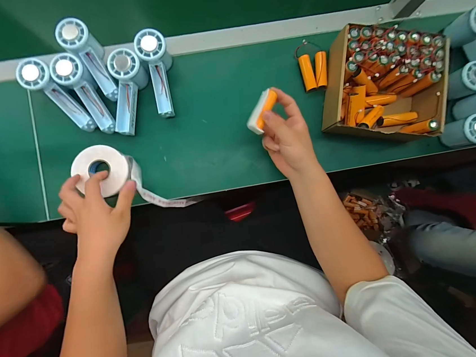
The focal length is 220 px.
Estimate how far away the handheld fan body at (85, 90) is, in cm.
41.7
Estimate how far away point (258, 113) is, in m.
0.348
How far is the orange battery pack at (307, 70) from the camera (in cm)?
44.6
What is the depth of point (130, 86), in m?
0.396
